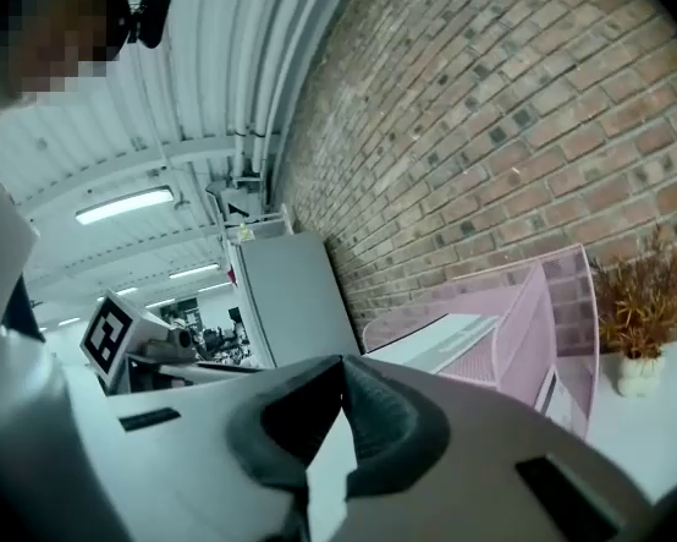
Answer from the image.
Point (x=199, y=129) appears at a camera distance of 122.2cm.
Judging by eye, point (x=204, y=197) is 215.5cm from the camera.
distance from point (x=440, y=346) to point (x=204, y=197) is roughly 299.4cm
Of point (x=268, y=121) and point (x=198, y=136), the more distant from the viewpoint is point (x=198, y=136).
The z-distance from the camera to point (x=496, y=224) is 37.6cm.
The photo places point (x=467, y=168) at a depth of 39.5cm.
